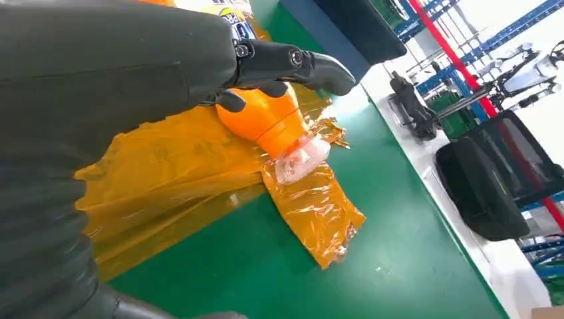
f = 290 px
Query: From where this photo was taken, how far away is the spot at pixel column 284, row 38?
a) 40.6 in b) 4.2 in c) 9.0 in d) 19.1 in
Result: d) 19.1 in
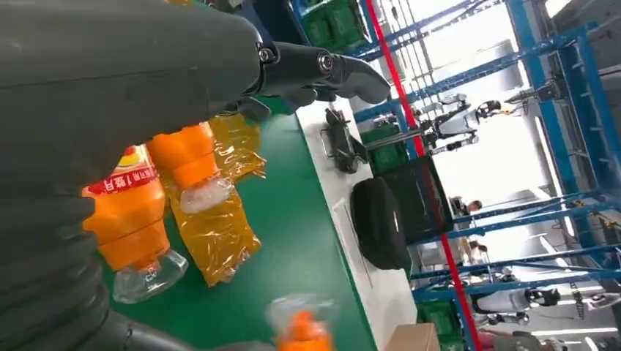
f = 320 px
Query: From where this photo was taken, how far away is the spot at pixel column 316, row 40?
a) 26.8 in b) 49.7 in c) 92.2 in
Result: c) 92.2 in
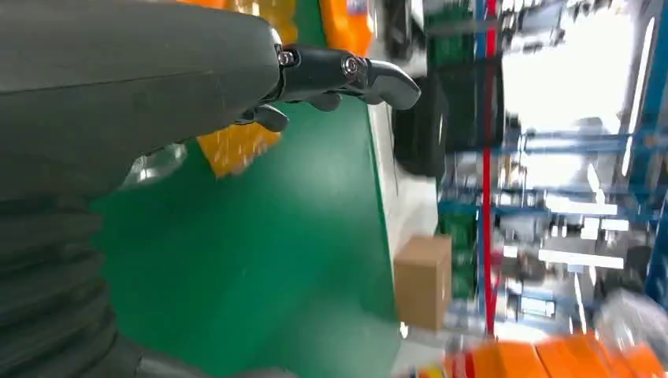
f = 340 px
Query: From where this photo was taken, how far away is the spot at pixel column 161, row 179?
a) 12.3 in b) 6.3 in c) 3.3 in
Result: a) 12.3 in
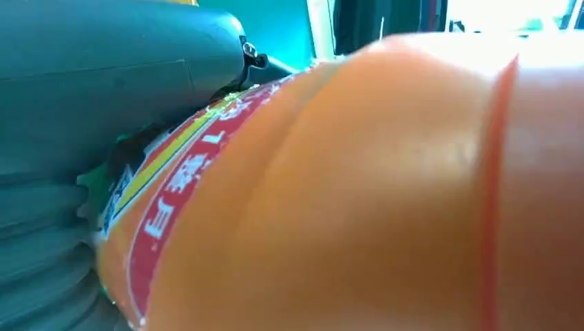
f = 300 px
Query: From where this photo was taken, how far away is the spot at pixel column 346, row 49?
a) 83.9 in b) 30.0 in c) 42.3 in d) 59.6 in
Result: b) 30.0 in
